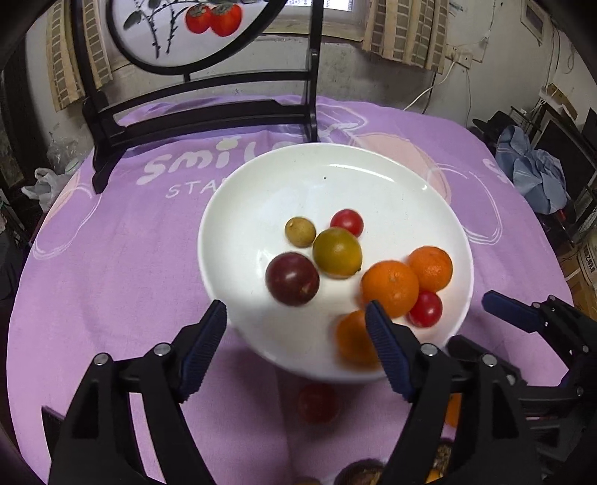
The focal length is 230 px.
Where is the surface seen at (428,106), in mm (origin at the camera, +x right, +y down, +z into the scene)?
(631, -656, 800)

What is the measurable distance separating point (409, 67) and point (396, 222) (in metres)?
0.93

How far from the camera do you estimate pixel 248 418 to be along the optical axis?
128 mm

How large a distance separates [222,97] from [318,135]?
24.5cm

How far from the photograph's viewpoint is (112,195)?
24.7cm

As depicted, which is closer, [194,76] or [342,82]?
[194,76]

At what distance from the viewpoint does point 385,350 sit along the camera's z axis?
0.09 metres

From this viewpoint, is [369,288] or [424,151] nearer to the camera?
[369,288]

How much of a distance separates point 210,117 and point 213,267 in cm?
24.2

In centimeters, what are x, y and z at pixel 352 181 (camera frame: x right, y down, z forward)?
(6.7, -7.5, 25.6)

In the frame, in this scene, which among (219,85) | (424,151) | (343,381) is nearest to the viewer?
(343,381)

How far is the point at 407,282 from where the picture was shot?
14.8 cm

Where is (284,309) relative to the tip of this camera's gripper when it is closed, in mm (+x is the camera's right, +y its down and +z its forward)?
(-8, 14, 42)

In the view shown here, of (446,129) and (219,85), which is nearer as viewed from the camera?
(219,85)

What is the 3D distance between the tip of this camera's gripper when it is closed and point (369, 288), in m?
0.06

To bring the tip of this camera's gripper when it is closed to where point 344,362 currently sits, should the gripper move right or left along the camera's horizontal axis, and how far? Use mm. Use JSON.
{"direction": "right", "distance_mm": 33}

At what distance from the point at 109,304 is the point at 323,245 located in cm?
20.9

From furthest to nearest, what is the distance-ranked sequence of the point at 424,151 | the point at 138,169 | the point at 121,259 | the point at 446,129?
the point at 446,129 → the point at 424,151 → the point at 138,169 → the point at 121,259

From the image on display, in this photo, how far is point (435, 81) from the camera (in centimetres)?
68.2

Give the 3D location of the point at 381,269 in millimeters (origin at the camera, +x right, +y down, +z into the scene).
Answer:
(61, 17, 155)

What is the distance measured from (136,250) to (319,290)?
19.0cm

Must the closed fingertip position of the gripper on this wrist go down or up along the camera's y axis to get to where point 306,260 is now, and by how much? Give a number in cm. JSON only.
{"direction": "up", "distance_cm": 2.5}

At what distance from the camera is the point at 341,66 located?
2.267 ft

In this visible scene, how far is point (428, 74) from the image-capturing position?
66.7 centimetres

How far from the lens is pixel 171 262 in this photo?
19.5cm

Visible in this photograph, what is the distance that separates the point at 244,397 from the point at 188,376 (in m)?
0.10

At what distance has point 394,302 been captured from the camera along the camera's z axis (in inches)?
5.76
